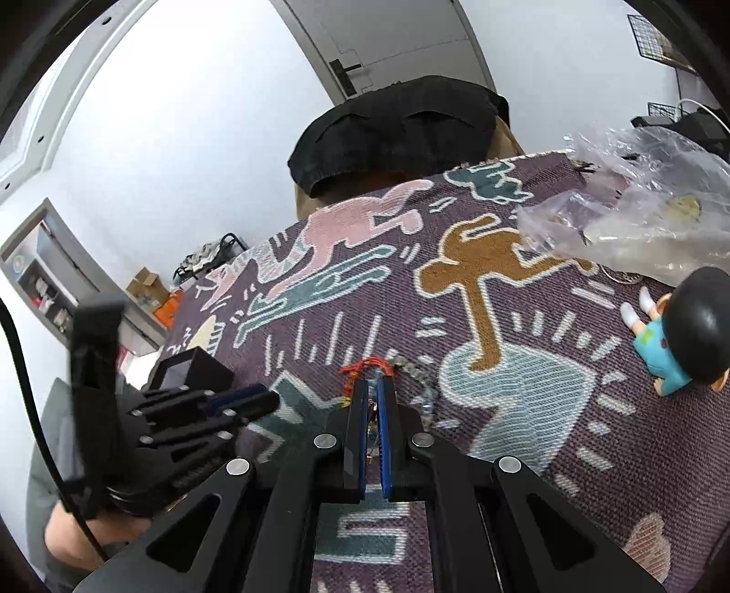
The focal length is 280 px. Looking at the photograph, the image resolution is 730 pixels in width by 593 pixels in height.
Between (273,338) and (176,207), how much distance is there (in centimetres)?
197.2

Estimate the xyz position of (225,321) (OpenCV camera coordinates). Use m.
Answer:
(-0.225, 0.011, 0.400)

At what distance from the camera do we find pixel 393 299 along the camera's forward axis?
274mm

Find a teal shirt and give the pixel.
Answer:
(660, 362)

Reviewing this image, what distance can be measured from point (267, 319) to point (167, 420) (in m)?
0.23

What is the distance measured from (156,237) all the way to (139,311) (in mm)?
864

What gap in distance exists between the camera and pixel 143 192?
1429 millimetres

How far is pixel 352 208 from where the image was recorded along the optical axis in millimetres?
403

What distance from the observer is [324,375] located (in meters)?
0.25

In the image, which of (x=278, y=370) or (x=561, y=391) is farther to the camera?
(x=278, y=370)

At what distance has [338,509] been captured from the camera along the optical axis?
0.16m

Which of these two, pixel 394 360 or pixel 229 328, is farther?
pixel 229 328

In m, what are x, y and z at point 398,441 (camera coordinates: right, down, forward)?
(0.009, 0.040, 0.082)

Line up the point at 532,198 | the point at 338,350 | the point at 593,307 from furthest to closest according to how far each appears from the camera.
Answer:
the point at 532,198, the point at 338,350, the point at 593,307

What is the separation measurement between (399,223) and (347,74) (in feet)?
4.44

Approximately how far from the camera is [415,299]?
261 mm

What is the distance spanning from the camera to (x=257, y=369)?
0.29m

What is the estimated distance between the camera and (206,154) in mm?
1338
